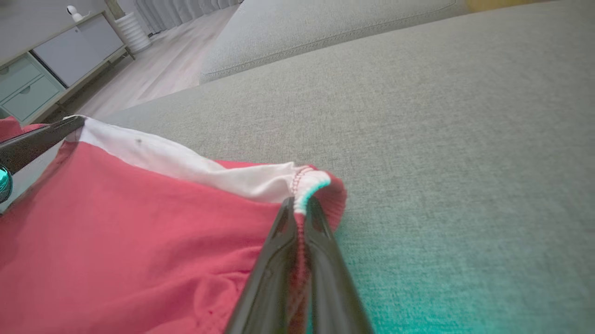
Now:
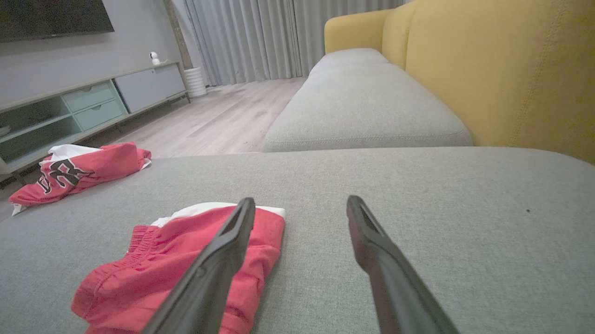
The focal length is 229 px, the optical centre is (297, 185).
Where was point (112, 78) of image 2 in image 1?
[29, 49]
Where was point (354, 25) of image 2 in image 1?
out of view
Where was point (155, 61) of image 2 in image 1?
[76, 17]
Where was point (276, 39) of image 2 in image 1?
out of view
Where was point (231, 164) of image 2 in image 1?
[136, 114]
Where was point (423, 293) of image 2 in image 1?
on the gripper
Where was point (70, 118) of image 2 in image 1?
[1, 109]
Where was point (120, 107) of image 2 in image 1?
[53, 84]
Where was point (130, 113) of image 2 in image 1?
[67, 88]
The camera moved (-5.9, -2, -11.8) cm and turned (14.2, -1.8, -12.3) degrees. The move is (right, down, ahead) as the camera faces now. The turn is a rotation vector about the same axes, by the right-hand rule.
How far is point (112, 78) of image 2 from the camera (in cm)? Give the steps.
In image 1: (29, 49)
Lens distortion: too large to triangulate
Depth by eye ≈ 192.2 cm
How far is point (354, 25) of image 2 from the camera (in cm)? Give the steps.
In image 1: out of view, so can't triangulate
Depth by eye ≈ 232.5 cm
